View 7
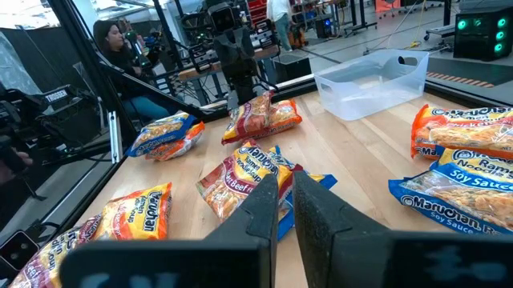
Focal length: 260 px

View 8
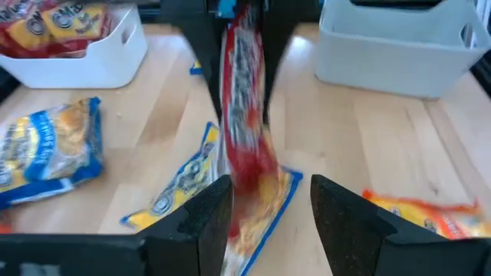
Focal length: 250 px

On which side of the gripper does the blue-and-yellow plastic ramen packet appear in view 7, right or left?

right

